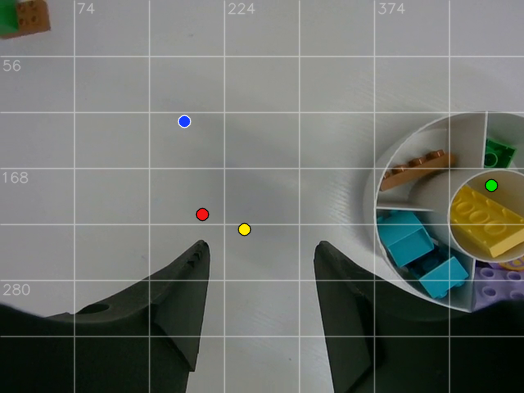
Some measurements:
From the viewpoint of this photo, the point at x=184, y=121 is 13.9 inches away.
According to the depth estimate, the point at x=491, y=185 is 9.0 inches from the camera.
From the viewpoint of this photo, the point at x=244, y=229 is 13.8 inches away.
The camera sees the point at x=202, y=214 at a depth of 14.0 inches.
